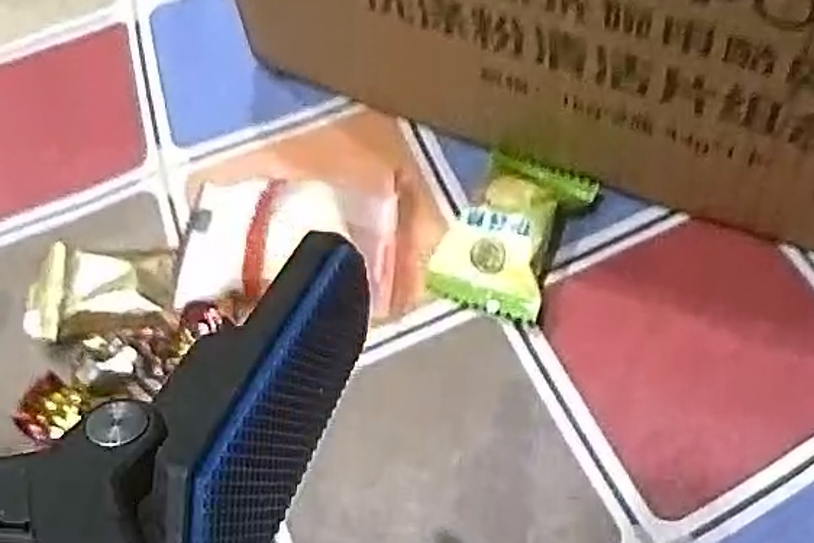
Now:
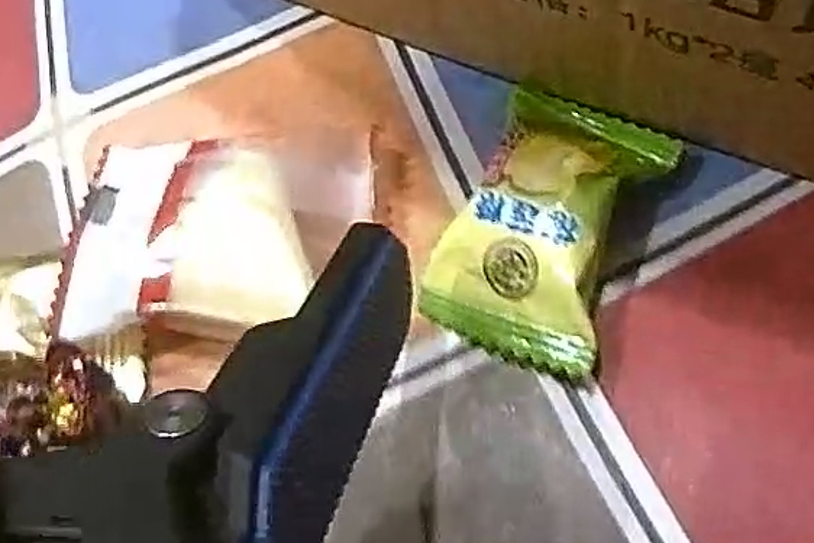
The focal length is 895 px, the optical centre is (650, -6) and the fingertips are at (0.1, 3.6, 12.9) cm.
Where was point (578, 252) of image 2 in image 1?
[531, 243]
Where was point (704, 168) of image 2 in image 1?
[613, 202]
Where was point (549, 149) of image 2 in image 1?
[513, 184]
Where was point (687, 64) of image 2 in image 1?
[599, 126]
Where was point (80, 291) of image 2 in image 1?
[190, 274]
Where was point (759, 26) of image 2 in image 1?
[639, 99]
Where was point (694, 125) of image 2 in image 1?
[607, 170]
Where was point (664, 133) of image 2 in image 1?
[586, 179]
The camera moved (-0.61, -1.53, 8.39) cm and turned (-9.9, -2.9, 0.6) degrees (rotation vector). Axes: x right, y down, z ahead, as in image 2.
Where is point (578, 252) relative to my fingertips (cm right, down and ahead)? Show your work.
Match in image 1: (531, 243)
Lens distortion: small
Corrected for the turn = (531, 243) rotated by (9.9, 2.9, -0.6) degrees = (582, 83)
Shift in y = 83 - 252 = -169 px
Pixels from centre = 83 - (-6) = 89 px
Depth = (focal length * move down - pixels from centre * move ahead) / shift = (895 * (-1.53) - 89 * 8.39) / (-169) = (-1369.35 - 746.71) / (-169) = -2116.06 / (-169) = 12.5 cm
Right of the camera = (x - centre x) * depth / focal length = (578 - 650) * 12.5 / 895 = -1.0 cm
Down from the camera = (y - centre y) * depth / focal length = (252 - (-6)) * 12.5 / 895 = 3.6 cm
Offset = (right, down, depth) - fingertips = (-1.0, 3.6, 12.5) - (0.1, 3.6, 12.9) = (-1.1, 0.0, -0.4) cm
Between the fingers? yes
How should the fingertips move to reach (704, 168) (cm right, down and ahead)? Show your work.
Match in image 1: (613, 202)
Lens distortion: small
Corrected for the turn = (613, 202) rotated by (9.9, 2.9, -0.6) degrees = (660, 44)
Shift in y = 44 - 168 = -124 px
Pixels from centre = 44 - (-6) = 50 px
Depth = (focal length * move down - pixels from centre * move ahead) / shift = (895 * (-1.53) - 50 * 8.39) / (-124) = (-1369.35 - 419.5) / (-124) = -1788.85 / (-124) = 14.4 cm
Right of the camera = (x - centre x) * depth / focal length = (704 - 650) * 14.4 / 895 = 0.9 cm
Down from the camera = (y - centre y) * depth / focal length = (168 - (-6)) * 14.4 / 895 = 2.8 cm
Offset = (right, down, depth) - fingertips = (0.9, 2.8, 14.4) - (0.1, 3.6, 12.9) = (0.8, -0.8, 1.5) cm
Between the fingers? no
